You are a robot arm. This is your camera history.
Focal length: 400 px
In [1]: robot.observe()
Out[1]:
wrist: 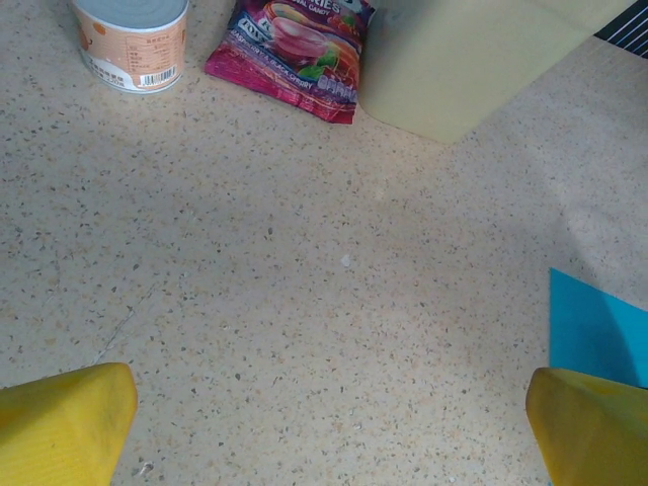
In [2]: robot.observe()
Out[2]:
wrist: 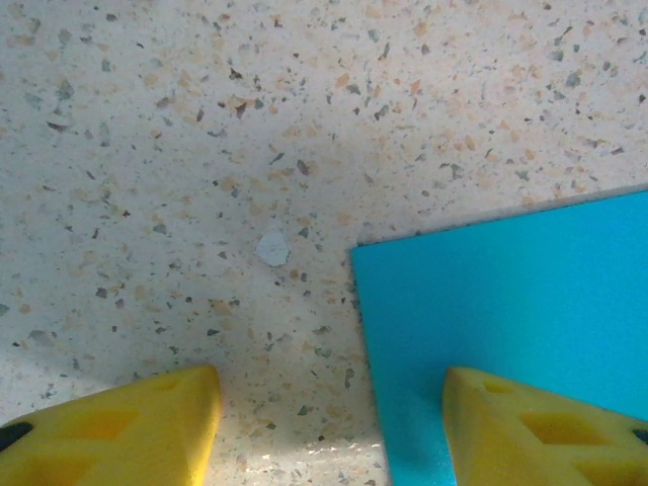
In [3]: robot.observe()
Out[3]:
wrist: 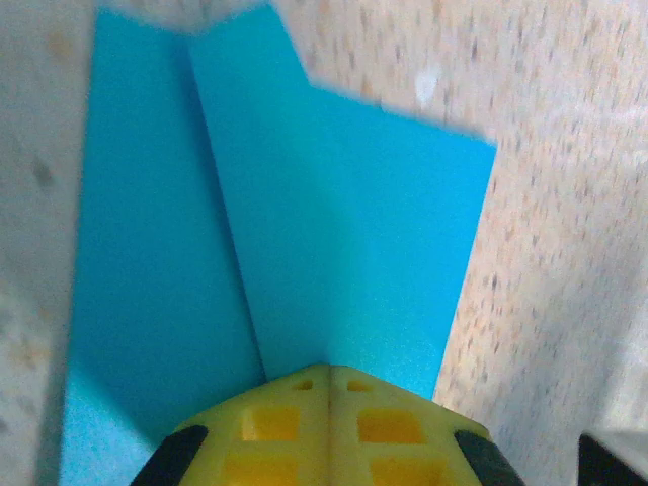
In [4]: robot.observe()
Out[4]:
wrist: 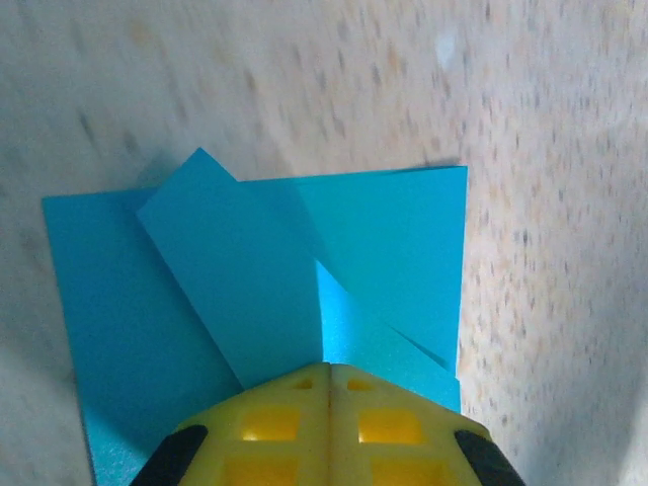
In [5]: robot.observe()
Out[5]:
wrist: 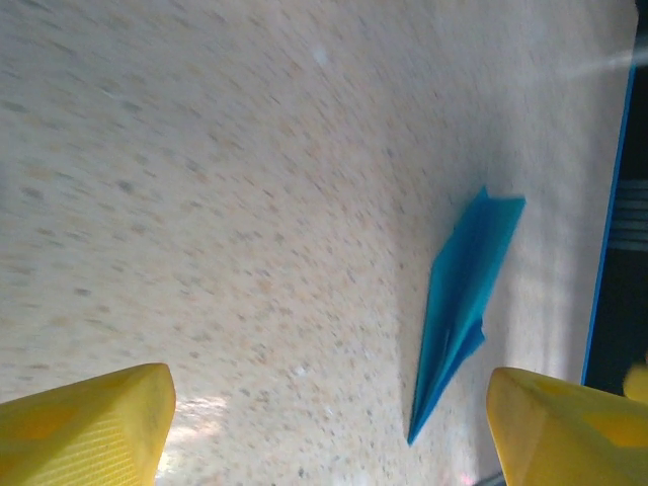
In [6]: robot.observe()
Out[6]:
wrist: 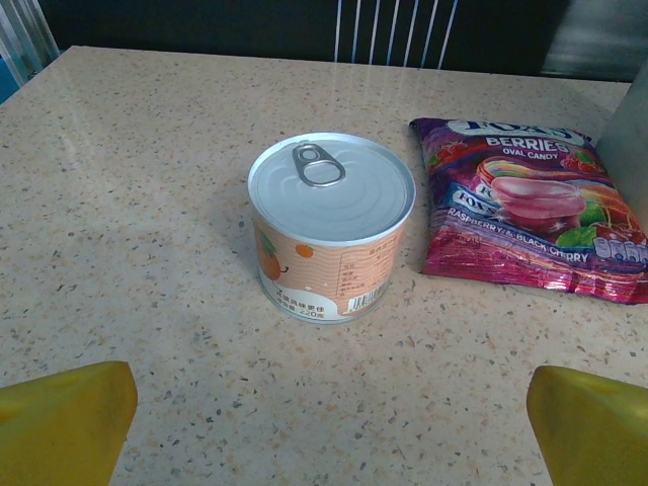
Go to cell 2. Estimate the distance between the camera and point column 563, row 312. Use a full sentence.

Point column 563, row 312 lies at roughly 10.1 cm from the camera.

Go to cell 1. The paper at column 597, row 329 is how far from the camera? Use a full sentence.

From the look of it, the paper at column 597, row 329 is 38.4 cm from the camera.

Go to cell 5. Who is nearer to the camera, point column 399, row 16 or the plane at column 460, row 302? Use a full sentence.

Of the two, point column 399, row 16 and the plane at column 460, row 302, the one nearest the camera is point column 399, row 16.

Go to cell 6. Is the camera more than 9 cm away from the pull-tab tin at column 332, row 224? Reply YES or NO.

YES.

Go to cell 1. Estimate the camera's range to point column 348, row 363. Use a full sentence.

The depth of point column 348, row 363 is 28.3 cm.

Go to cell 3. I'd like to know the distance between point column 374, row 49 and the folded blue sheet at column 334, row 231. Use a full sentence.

A string stretched from point column 374, row 49 to the folded blue sheet at column 334, row 231 would measure 3.8 cm.

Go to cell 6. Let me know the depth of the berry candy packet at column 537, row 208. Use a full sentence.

The camera is separated from the berry candy packet at column 537, row 208 by 23.3 cm.

